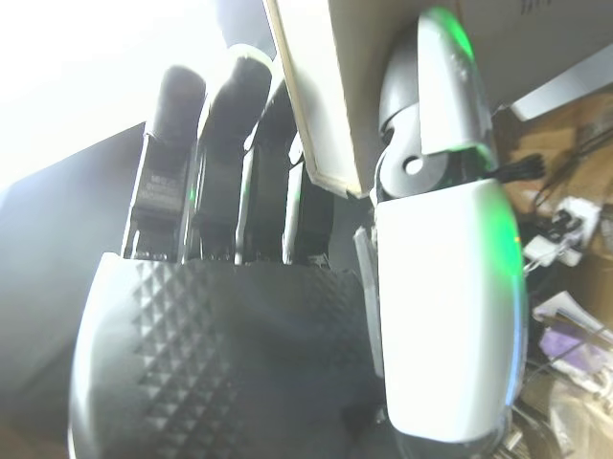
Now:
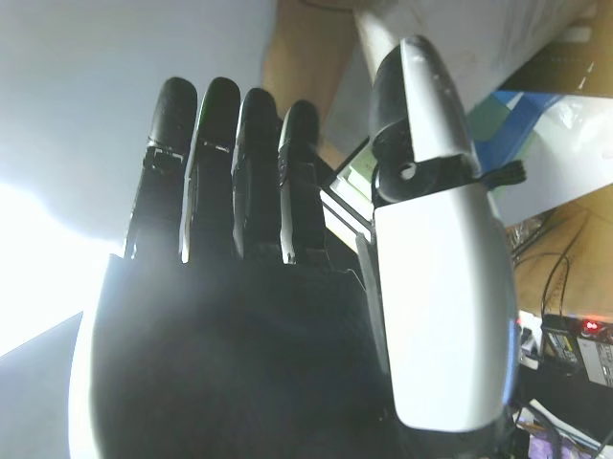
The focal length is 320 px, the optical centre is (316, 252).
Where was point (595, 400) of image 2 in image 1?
out of view
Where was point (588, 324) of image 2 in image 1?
out of view
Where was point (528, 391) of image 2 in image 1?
[559, 284]
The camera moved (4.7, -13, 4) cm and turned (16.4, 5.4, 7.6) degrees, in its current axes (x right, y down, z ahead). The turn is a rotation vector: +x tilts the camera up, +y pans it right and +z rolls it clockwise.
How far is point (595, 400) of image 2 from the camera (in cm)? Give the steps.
Same point in image 1: out of view, so can't triangulate
Depth by eye ≈ 76.4 cm
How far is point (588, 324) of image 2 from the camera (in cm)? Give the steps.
Same point in image 1: out of view, so can't triangulate
Depth by eye ≈ 67.0 cm
